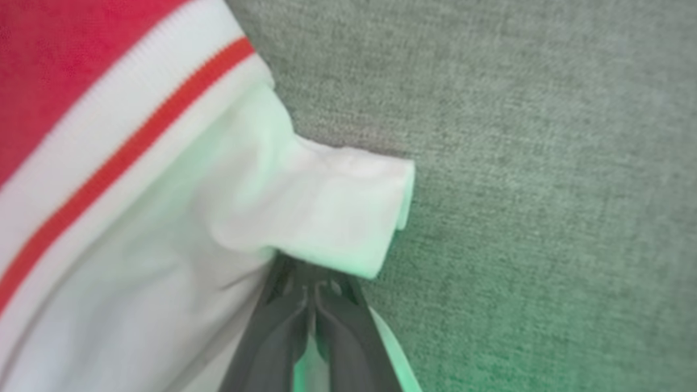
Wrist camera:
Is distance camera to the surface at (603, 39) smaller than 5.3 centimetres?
no
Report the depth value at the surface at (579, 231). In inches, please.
Measured from the camera, the surface at (579, 231) is 3.2 inches away.
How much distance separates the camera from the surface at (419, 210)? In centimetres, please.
The surface at (419, 210) is at a depth of 8.0 centimetres.
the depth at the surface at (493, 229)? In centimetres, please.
The camera is separated from the surface at (493, 229) by 8.0 centimetres.
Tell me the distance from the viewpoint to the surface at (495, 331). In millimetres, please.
The camera is separated from the surface at (495, 331) by 80 millimetres.
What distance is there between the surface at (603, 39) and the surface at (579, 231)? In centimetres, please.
The 3D distance between the surface at (603, 39) and the surface at (579, 231) comes to 3.8 centimetres.
